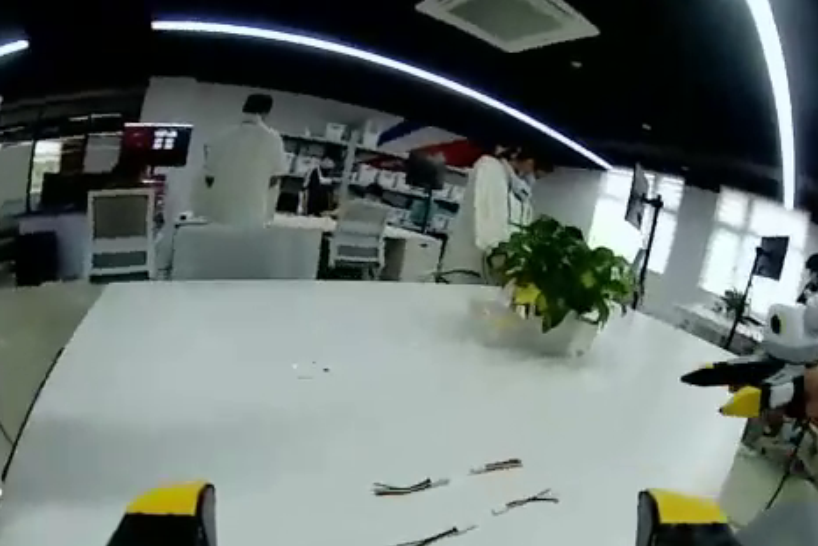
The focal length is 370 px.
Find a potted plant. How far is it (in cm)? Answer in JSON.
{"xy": [566, 287], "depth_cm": 82.7}
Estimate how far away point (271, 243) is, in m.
1.096
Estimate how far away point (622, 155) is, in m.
5.063
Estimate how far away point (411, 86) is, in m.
4.761
